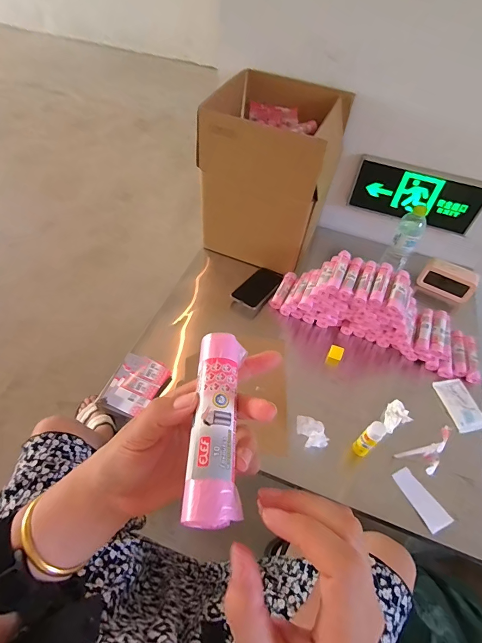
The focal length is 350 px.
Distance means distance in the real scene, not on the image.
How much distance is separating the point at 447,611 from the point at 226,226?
1055 millimetres

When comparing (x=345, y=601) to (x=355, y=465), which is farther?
(x=355, y=465)

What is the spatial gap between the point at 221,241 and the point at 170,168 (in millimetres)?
1617

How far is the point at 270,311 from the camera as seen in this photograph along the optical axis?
3.132 ft

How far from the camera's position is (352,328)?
894 mm

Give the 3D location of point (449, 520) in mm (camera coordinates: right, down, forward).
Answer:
(388, 371, 653)

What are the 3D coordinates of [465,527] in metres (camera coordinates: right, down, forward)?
(0.420, 0.384, 0.654)

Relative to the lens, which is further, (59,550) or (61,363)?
(61,363)

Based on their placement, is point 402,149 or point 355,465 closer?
point 355,465

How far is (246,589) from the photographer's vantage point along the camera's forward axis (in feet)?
0.587

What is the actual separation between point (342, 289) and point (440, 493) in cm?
45.3

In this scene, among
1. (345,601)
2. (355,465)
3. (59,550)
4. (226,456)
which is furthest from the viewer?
(355,465)

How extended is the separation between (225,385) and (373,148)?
950 mm

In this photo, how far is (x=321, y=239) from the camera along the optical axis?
1371mm

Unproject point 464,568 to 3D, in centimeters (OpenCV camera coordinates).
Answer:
(70.8, 78.3, 111.1)

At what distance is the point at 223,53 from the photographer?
934 millimetres

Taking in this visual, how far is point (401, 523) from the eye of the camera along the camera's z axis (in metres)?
0.655

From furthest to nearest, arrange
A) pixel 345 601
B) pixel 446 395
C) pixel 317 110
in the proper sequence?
1. pixel 317 110
2. pixel 446 395
3. pixel 345 601

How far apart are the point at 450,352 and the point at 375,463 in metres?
0.344

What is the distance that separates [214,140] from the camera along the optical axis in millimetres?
792

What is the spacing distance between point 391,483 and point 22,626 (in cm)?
64.0

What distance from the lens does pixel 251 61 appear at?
0.929 meters

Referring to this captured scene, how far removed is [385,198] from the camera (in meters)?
1.032
